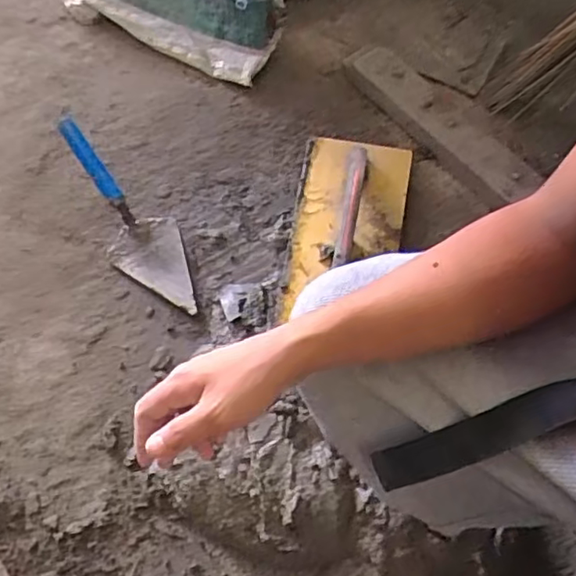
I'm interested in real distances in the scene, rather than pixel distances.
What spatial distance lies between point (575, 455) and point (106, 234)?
2.211 ft

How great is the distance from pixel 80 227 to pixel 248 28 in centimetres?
41.4

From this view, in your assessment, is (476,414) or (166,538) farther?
(166,538)

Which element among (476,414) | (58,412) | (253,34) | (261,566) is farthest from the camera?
(253,34)

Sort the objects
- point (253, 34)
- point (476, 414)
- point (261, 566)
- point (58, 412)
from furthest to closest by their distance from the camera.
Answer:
1. point (253, 34)
2. point (58, 412)
3. point (261, 566)
4. point (476, 414)

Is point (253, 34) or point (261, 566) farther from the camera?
point (253, 34)

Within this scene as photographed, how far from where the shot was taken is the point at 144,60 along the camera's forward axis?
0.994 metres

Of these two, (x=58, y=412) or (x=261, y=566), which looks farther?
(x=58, y=412)

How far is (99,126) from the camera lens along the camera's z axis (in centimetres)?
95.1

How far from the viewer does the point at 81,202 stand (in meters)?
0.898

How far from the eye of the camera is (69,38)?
101.0 centimetres

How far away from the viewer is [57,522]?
71.4cm

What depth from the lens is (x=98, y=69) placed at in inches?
39.00

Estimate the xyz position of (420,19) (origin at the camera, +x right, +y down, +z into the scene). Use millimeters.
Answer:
(238, -485, 1084)

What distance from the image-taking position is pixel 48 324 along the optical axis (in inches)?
32.23

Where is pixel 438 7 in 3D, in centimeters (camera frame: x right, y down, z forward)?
(27.6, -51.6, 110.5)

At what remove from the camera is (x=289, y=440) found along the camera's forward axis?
2.334 ft

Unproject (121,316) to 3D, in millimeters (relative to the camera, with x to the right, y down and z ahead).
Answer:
(-225, 38, 820)

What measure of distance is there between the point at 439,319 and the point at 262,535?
1.196 feet

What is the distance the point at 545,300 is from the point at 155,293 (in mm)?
530

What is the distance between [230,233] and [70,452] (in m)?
0.360

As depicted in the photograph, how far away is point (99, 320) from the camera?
2.691 feet

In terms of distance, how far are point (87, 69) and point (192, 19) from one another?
19.5 cm
